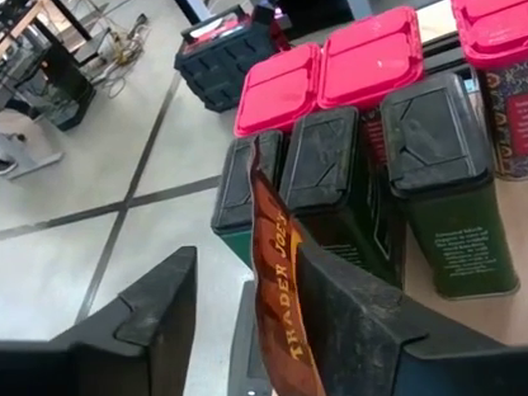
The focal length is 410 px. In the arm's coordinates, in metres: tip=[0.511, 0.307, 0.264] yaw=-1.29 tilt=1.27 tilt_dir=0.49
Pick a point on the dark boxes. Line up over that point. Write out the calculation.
Dark boxes: pixel (361, 180)
Going straight down, the gripper lands at: (308, 320)
Gap right in the image ≈ 0.031 m
Gap up in the image ≈ 0.059 m
Image right, in the arm's axes = (cos(yaw), sin(yaw)) = (cos(-1.29), sin(-1.29)) = (0.277, -0.961)
Image up, in the arm's axes = (-sin(yaw), cos(yaw)) = (0.961, 0.277)
Move = gap right · image right + gap up · image up = 0.031 · (0.277, -0.961) + 0.059 · (0.961, 0.277) = (0.065, -0.013) m
New position = tip + move = (0.511, 0.307) + (0.065, -0.013) = (0.576, 0.294) m
Length of the move = √(0.065² + (-0.013)²) = 0.066 m
Already lined up (within 0.02 m)? 0.066 ≥ 0.02, so no
